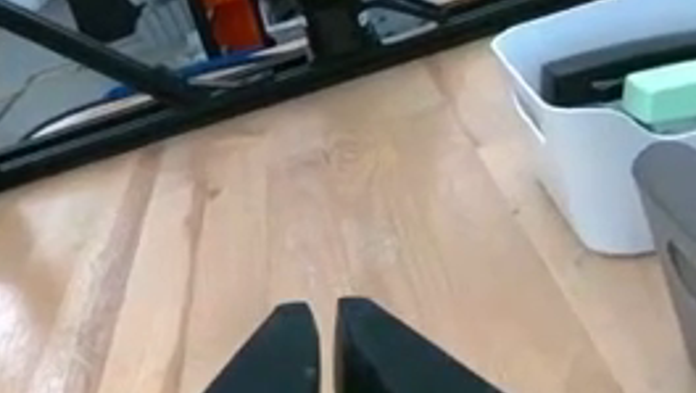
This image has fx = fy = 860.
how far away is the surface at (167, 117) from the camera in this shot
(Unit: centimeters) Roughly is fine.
Around 76 centimeters
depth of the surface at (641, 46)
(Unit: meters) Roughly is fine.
Around 0.48 meters
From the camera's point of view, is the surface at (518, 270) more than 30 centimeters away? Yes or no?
Yes
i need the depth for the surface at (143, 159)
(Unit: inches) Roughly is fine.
Around 29 inches
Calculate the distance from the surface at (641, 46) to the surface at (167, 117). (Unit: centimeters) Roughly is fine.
Around 43 centimeters
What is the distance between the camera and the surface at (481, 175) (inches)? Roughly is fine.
Around 21 inches
